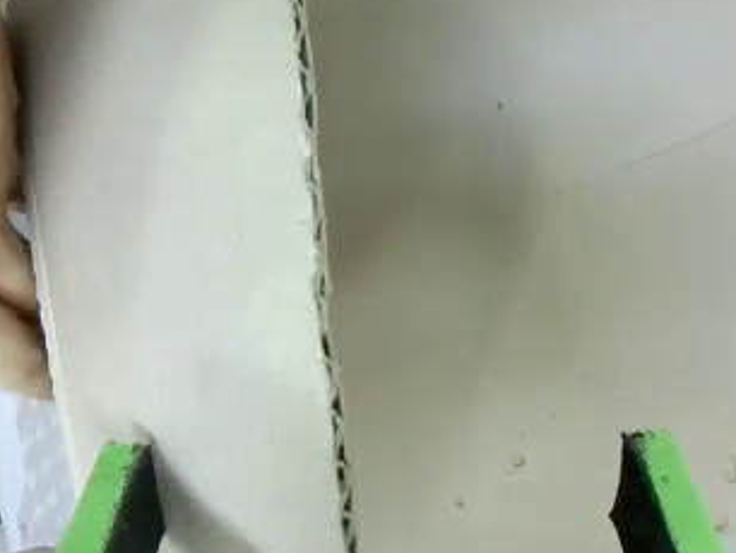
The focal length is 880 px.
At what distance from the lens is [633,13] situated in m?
0.244

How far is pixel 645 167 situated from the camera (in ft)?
0.833

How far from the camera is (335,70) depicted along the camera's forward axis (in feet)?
0.888

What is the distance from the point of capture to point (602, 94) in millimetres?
252

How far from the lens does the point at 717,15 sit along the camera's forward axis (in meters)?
0.238

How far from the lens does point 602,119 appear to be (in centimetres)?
25.3
